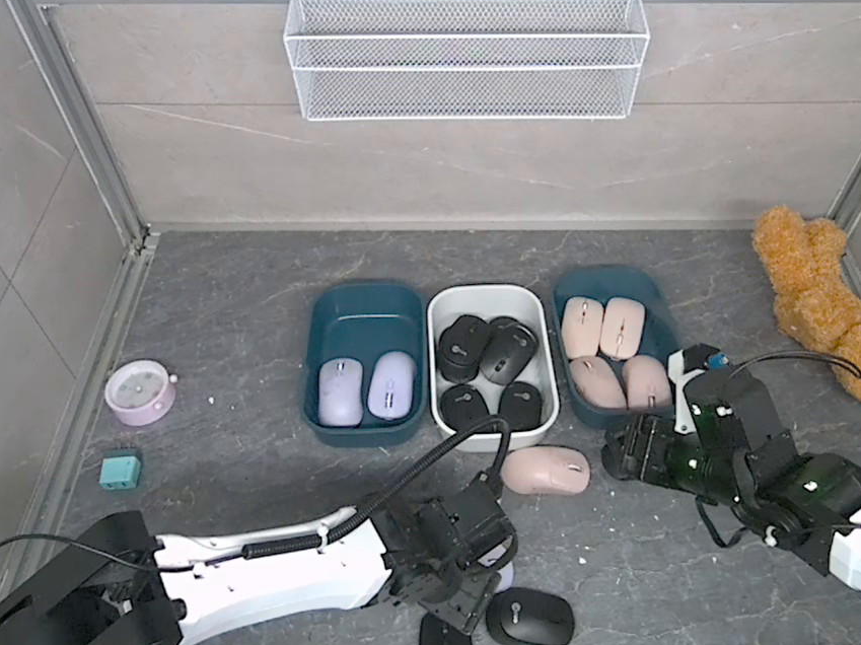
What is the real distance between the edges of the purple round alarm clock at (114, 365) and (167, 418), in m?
0.11
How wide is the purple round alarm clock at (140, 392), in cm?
9.5
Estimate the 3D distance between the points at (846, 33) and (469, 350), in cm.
66.8
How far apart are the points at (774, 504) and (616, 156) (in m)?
0.69
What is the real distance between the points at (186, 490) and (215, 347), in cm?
22.0
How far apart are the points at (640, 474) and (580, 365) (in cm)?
32.1
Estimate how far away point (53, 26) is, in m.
0.98
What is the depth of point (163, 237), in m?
1.23
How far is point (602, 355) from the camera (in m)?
1.05
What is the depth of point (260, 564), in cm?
50.0
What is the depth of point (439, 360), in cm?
100.6
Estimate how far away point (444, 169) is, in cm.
118.5
